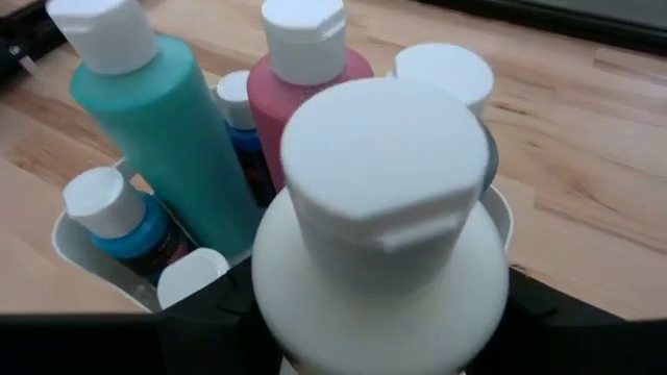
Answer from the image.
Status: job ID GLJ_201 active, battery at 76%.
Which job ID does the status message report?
GLJ_201
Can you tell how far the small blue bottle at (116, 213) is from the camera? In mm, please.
About 147 millimeters
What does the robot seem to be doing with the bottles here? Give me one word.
Grasping
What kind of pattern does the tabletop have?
It has a wood-grain pattern made of light brown strips.
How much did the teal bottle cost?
Can't tell from the photo.
